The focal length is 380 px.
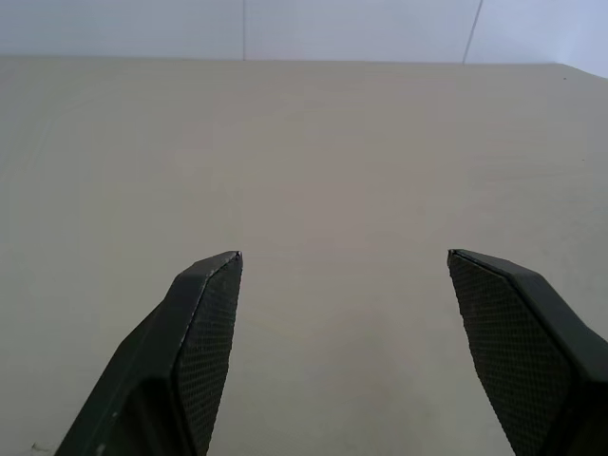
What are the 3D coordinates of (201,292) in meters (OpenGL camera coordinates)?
(-0.020, -0.012, -0.071)

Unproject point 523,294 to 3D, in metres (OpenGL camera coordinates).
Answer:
(0.040, -0.012, -0.070)

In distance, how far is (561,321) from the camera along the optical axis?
0.211ft

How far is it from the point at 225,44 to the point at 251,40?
3.7 cm

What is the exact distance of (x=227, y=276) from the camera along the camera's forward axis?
89 millimetres

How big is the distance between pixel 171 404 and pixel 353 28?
1.989 feet

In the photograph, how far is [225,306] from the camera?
87 mm

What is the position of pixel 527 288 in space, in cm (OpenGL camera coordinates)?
(4.1, -1.1, -7.2)

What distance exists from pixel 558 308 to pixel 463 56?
0.68 metres

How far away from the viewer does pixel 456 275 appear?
0.10m

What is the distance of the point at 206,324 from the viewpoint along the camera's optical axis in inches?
2.84

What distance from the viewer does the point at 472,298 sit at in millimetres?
90

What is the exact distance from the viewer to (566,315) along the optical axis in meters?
0.07

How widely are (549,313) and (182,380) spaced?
63 mm

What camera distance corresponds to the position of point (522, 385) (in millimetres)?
70

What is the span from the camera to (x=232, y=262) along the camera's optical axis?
3.66 inches
